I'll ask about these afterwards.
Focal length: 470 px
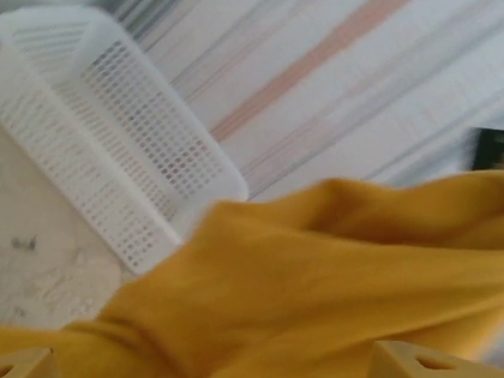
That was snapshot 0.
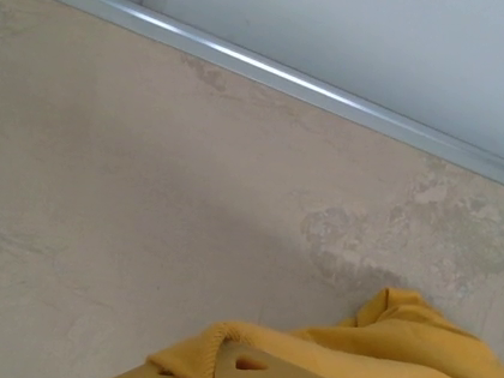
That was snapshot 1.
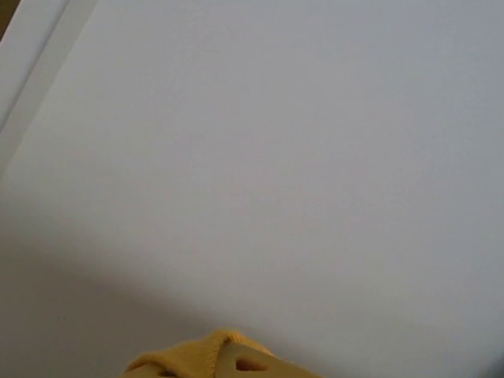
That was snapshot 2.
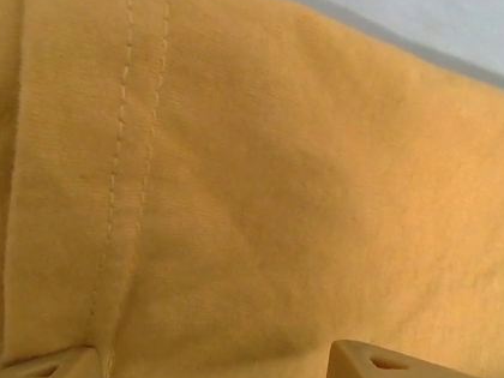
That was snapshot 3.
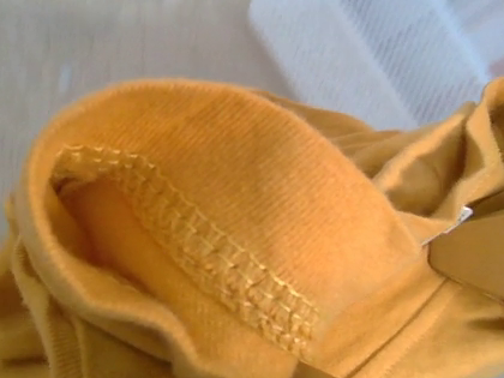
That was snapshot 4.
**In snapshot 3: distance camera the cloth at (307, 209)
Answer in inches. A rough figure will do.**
4

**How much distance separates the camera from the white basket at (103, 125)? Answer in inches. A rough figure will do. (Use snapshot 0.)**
27

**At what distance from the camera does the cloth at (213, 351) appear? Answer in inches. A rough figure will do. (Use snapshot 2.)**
3

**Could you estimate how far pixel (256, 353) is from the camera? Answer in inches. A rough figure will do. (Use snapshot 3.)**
4

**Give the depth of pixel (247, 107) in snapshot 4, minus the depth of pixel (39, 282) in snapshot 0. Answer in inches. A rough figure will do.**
-15

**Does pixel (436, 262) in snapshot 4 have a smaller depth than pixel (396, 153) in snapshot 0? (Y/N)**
Y.

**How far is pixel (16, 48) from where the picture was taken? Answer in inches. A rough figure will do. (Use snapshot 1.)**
16

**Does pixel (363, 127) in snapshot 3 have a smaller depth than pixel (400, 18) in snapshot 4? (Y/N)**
Y.

